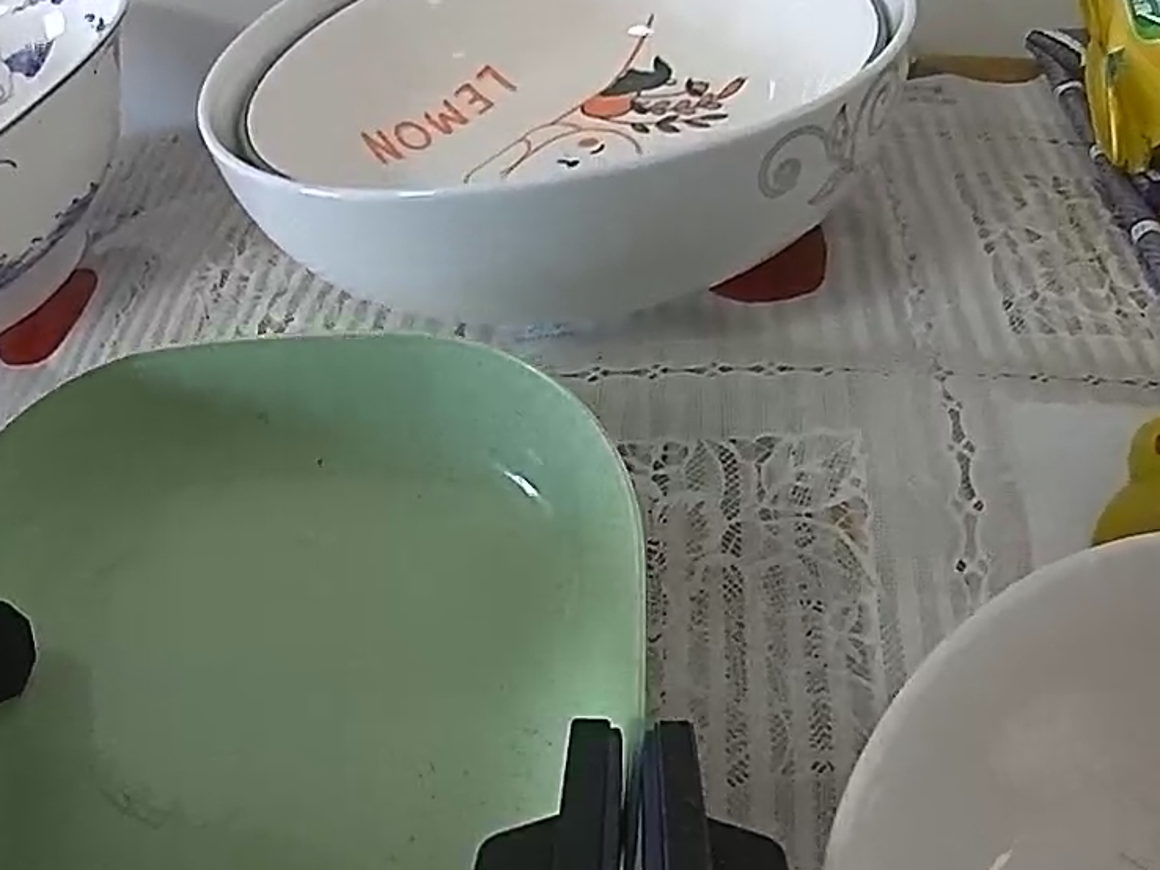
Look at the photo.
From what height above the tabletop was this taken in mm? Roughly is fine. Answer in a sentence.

The camera is 169 millimeters above the tabletop.

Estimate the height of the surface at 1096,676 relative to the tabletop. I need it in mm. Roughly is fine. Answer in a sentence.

The surface at 1096,676 is 43 millimeters above the tabletop.

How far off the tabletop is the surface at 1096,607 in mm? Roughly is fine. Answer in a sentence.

Relative to the tabletop, the height of the surface at 1096,607 is 53 millimeters.

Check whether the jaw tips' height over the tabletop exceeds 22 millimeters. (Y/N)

Y

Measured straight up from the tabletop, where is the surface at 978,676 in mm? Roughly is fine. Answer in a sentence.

Measured up from the tabletop, the surface at 978,676 is at 54 millimeters.

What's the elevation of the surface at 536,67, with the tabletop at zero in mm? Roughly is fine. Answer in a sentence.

Measured up from the tabletop, the surface at 536,67 is at 20 millimeters.

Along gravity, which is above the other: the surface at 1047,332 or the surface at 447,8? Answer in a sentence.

Of the surface at 1047,332 and the surface at 447,8, the surface at 447,8 is higher.

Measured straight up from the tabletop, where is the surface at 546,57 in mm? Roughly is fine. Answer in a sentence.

Measured up from the tabletop, the surface at 546,57 is at 22 millimeters.

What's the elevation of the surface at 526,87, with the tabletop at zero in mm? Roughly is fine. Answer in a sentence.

Measured up from the tabletop, the surface at 526,87 is at 17 millimeters.

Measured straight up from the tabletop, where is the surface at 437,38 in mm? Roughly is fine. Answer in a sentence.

The surface at 437,38 is 37 millimeters above the tabletop.

